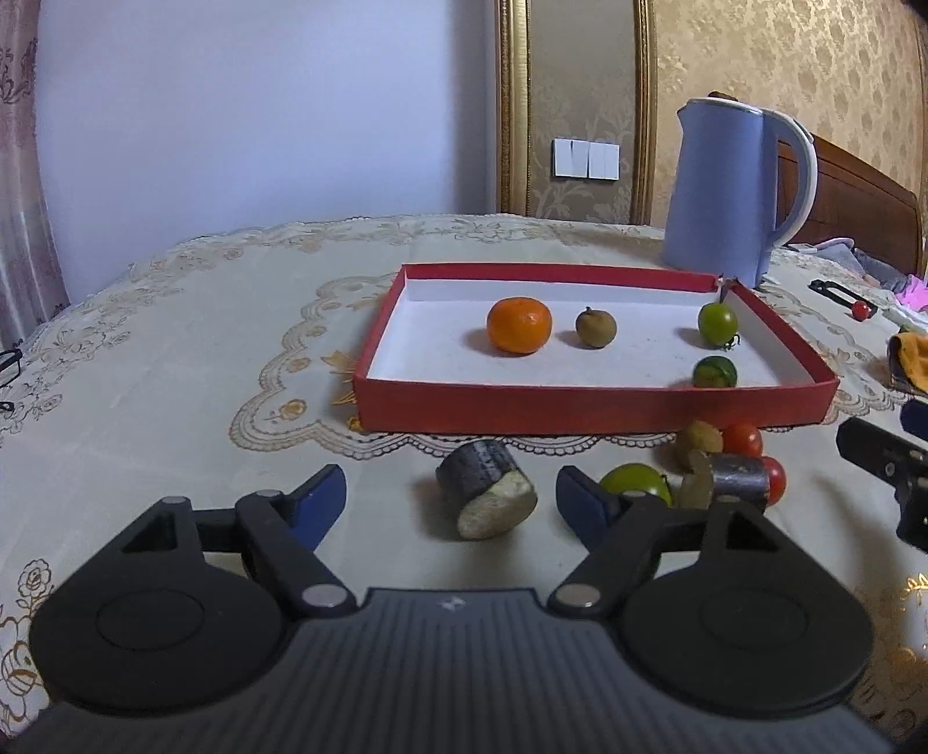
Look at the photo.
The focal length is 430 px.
Q1. Would the lens need a shorter focus distance for the small brown fruit at pixel <596, 328> than for the dark sugarcane chunk?
A1. no

Q2. For someone standing behind the camera and facing the same way, is the orange at pixel <518, 325> to their left or right of the blue kettle?
A2. left

Q3. To switch this shot from landscape to portrait, suppose you rotate it a quarter turn to the left, counterclockwise. Would the blue kettle then sit below or above the orange at pixel <518, 325>?
A3. above

Q4. From the camera's view, which side of the dark sugarcane chunk should I push, right or left, to slide it away from the green fruit at pixel <718, 323>?
A4. right

Q5. If depth keying removed only the more distant of the small brown fruit at pixel <596, 328> and the dark sugarcane chunk, would the dark sugarcane chunk disappear from the picture?
A5. no

